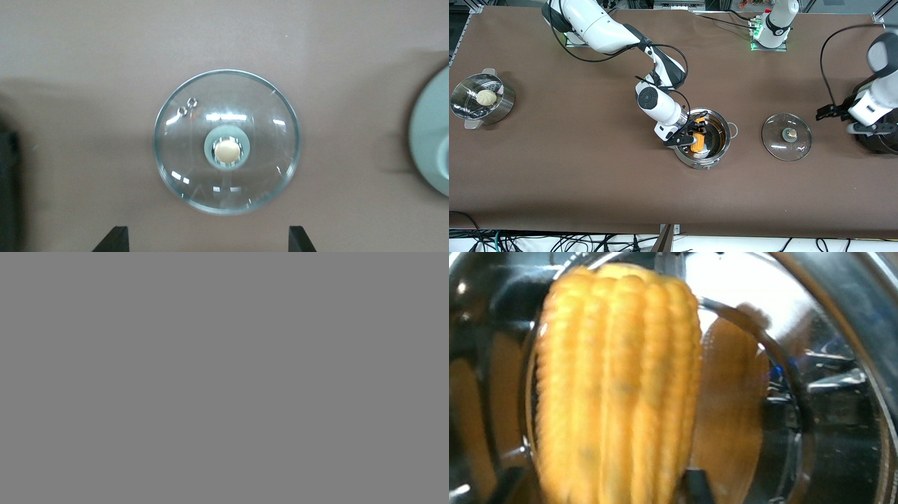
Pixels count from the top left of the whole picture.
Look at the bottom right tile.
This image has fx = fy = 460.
Prompt: Next target the cob near (x=612, y=433): what gripper-frame move gets the fingertips there, in m? A rough figure will do. Leave out the unit. Positive means right and down and forward.
Response: +0.00, -0.03, -0.02

